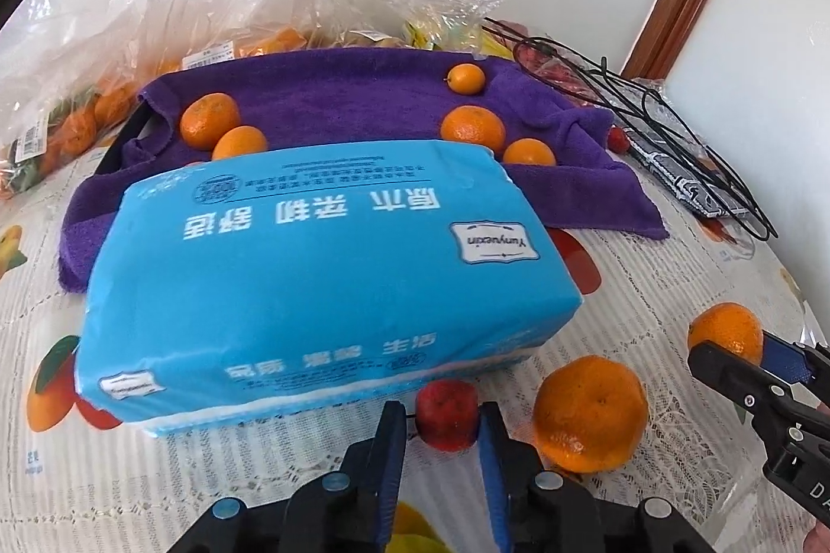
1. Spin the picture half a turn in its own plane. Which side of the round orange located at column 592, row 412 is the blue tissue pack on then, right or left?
right
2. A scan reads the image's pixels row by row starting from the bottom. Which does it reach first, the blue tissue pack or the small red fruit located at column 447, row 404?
the small red fruit
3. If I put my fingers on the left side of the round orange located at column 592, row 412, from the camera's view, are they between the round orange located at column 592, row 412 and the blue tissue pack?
yes
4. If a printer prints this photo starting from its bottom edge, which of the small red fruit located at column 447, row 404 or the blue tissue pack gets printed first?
the small red fruit
